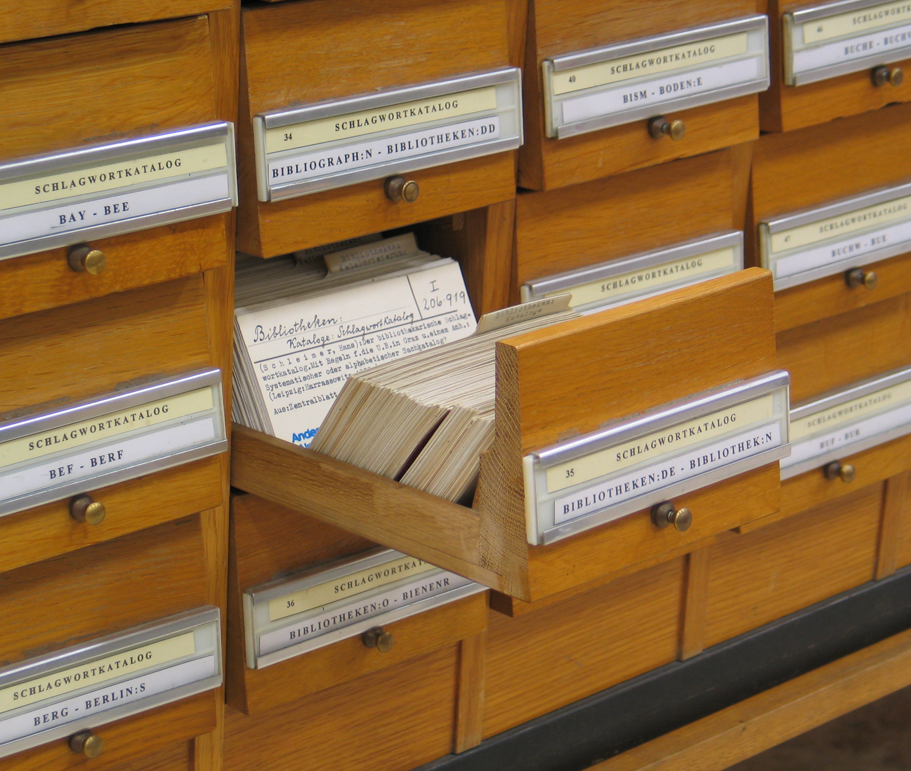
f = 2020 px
* **straight-line distance the drawer front seen at (339, 648) to the metal label holder seen at (382, 100) (inches):** 11.2
